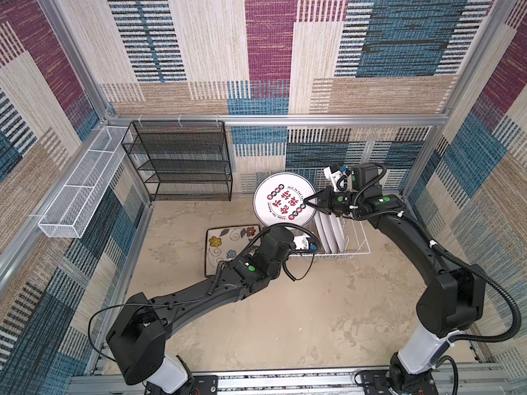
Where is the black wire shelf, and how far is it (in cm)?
(181, 161), 112.1 cm
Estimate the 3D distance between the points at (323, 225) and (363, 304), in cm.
29.9
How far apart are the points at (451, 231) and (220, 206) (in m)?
0.908
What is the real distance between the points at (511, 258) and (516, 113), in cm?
38.5
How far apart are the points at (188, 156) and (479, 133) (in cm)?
101.5
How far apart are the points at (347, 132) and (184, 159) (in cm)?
66.4
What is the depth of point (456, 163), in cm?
93.2
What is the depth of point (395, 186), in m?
1.252
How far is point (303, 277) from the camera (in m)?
0.709
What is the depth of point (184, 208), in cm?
120.2
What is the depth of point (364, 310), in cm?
89.1
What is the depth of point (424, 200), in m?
1.129
